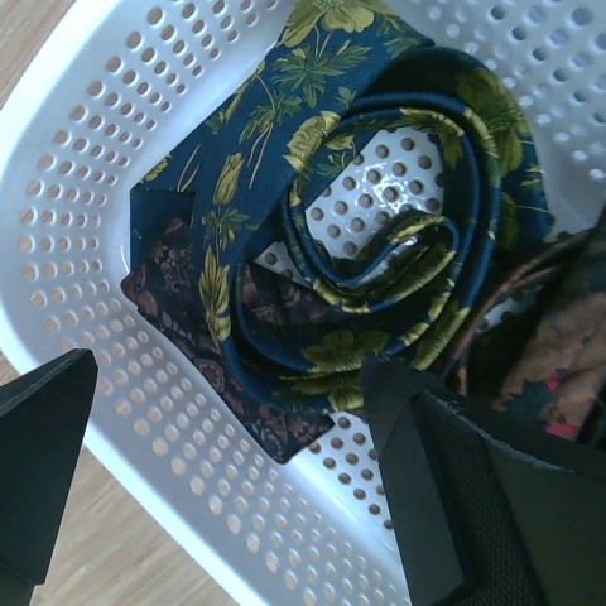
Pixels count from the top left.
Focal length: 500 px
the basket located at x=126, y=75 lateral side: Left.
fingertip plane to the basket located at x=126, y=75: 11.3 centimeters.
